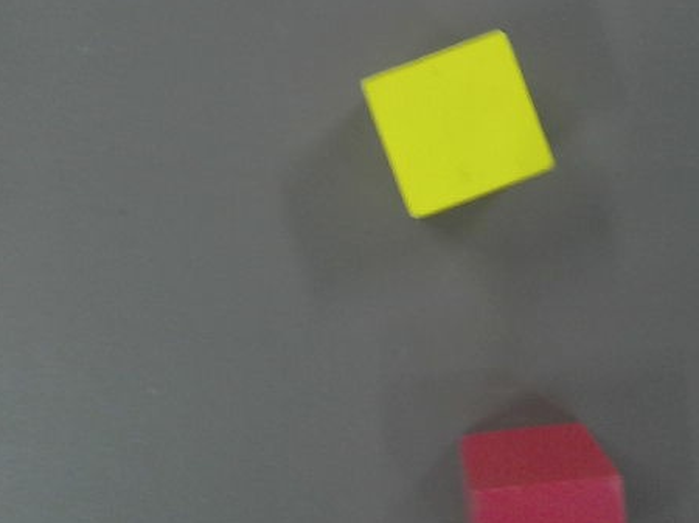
To pick up the yellow block near <452, 110>, how wide is it across, in centimetres? Tell me briefly.
From the image, the width of the yellow block near <452, 110> is estimated at 5.0 cm.

